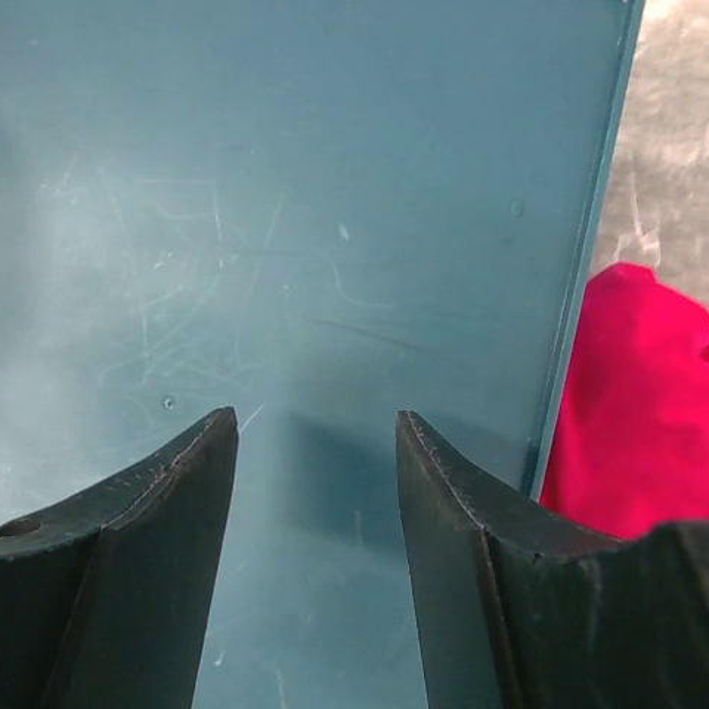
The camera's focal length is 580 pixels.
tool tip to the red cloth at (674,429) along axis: 2.4 in
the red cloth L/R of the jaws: right
